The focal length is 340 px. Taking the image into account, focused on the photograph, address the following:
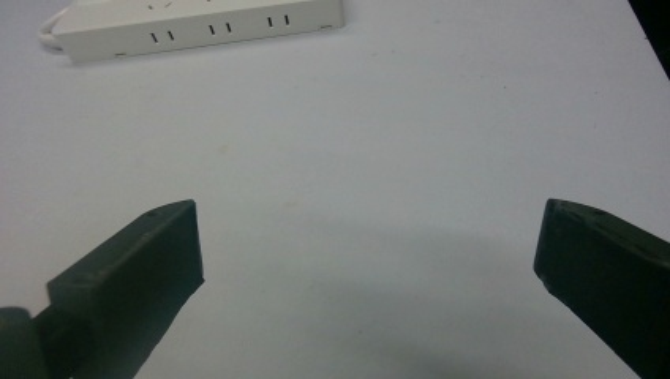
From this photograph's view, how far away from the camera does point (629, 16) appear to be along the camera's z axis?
25.4 cm

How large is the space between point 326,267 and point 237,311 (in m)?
0.04

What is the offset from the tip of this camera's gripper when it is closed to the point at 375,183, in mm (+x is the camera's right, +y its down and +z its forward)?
(12, -9, 64)

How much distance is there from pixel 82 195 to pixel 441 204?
189 mm

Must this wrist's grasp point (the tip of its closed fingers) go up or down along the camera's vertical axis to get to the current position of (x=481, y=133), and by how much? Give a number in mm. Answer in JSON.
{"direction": "up", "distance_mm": 38}

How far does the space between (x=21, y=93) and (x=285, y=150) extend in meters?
0.21

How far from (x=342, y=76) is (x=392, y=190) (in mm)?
100

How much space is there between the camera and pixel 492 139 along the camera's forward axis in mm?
190

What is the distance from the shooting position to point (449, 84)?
0.723 feet

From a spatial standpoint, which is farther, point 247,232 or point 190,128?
point 190,128

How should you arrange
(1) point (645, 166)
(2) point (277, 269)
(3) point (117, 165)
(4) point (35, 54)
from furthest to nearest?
(4) point (35, 54)
(3) point (117, 165)
(1) point (645, 166)
(2) point (277, 269)

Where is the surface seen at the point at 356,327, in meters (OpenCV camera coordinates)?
(0.009, 0.055, 0.135)

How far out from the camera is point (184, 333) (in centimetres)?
13.7

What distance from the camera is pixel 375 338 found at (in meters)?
0.13

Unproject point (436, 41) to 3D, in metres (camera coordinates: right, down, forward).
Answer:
(0.075, -0.108, 0.251)

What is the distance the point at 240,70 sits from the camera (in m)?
0.25

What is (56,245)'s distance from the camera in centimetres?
16.6

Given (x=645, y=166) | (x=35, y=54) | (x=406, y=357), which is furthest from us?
(x=35, y=54)

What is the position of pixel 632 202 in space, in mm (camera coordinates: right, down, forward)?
(141, 7, 161)

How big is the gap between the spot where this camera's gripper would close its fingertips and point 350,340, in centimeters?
5.6

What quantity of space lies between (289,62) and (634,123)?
0.703 feet

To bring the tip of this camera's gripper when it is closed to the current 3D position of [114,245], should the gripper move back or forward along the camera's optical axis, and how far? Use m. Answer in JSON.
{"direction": "back", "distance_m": 0.045}

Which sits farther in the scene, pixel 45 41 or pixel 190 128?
pixel 45 41

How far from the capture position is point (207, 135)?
207mm

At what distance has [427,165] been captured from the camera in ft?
0.60

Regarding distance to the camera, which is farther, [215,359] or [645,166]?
[645,166]

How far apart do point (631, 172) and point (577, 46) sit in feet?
0.37
